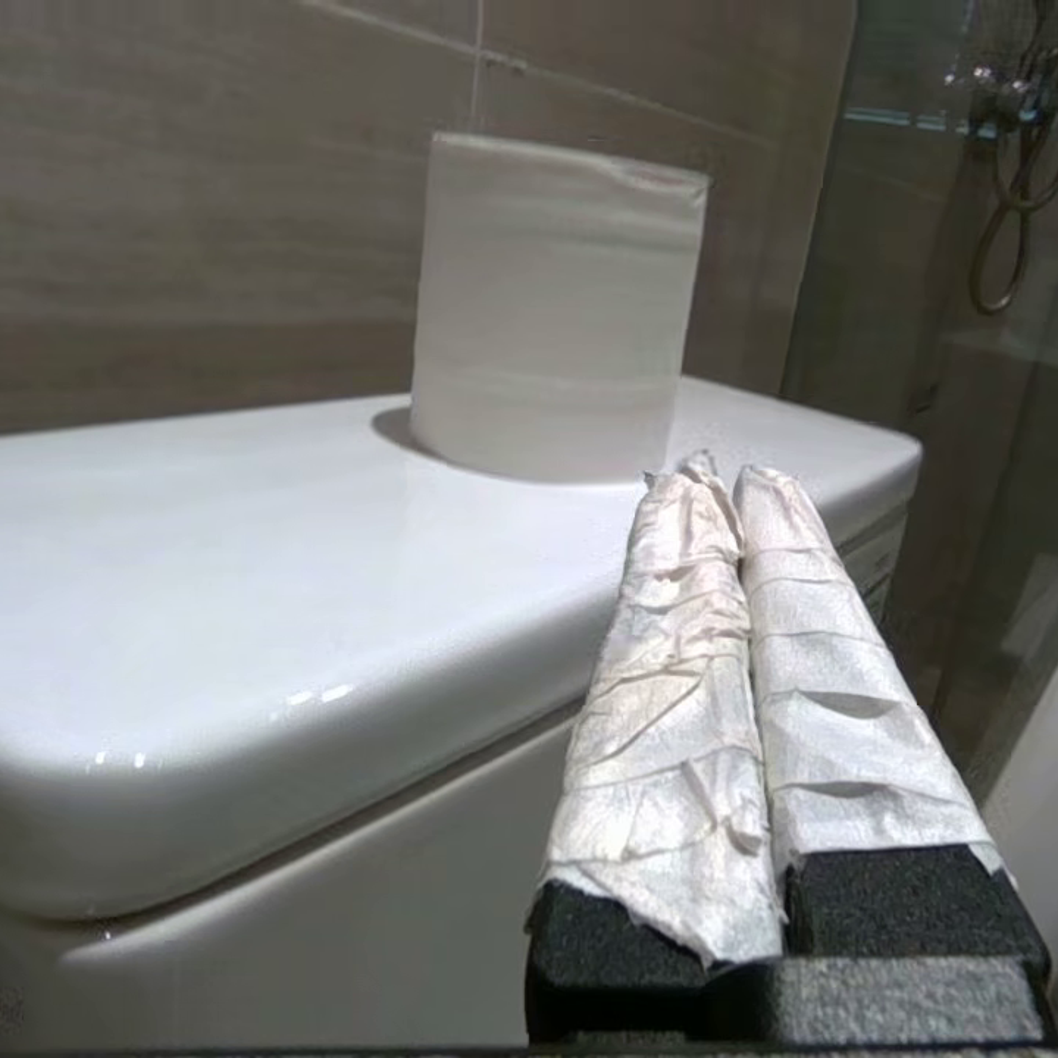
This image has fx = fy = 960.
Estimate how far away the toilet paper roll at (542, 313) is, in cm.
30.7
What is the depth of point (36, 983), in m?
0.140
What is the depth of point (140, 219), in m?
0.344
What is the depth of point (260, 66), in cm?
37.0
